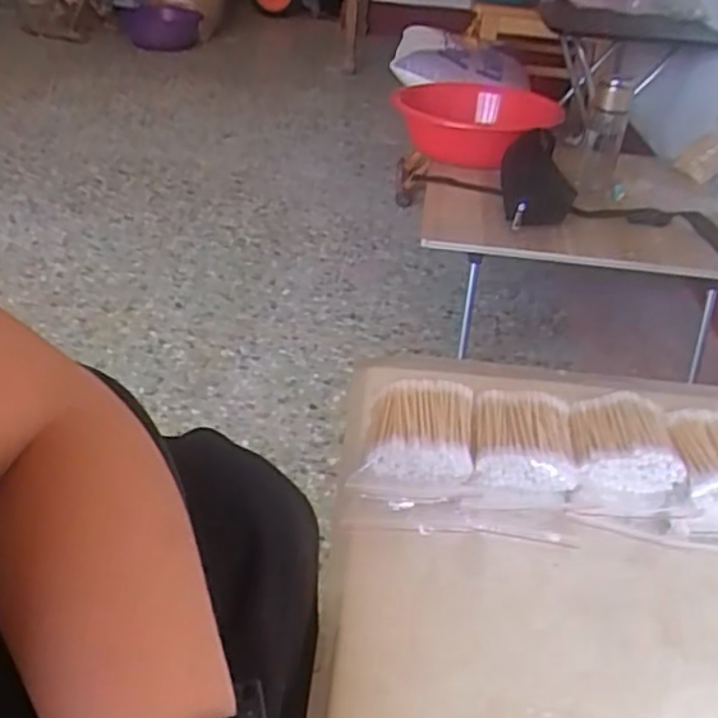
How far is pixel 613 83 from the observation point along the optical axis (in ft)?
4.261

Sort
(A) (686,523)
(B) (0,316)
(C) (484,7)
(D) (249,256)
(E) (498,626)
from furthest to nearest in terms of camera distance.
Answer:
(C) (484,7) → (D) (249,256) → (A) (686,523) → (E) (498,626) → (B) (0,316)

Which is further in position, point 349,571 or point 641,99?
point 641,99

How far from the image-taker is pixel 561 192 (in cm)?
118.5

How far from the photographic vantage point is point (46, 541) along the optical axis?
0.262 metres

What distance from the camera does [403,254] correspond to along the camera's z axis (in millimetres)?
1781

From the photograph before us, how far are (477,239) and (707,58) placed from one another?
86.2 cm

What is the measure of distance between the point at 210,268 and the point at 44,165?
839 mm

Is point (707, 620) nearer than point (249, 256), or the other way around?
point (707, 620)

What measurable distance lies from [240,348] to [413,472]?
99.0 centimetres

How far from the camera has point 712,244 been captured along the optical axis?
3.962 feet

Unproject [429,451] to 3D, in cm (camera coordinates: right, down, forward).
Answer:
(4.2, 5.5, 44.4)

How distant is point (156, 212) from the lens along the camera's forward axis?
1942 mm

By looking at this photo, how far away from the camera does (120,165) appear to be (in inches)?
90.19

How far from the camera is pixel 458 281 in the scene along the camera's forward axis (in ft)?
5.429

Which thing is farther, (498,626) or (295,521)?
(498,626)

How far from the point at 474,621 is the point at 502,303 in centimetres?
124.9

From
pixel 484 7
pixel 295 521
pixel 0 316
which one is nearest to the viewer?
pixel 0 316

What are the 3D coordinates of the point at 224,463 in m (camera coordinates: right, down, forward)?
(-0.066, 0.051, 0.367)

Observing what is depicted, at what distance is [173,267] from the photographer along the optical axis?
163.2cm

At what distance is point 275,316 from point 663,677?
1.188 meters

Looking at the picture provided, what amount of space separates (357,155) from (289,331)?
114.2 cm

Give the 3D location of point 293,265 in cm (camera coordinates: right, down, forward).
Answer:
(-15.1, -21.5, 172.7)
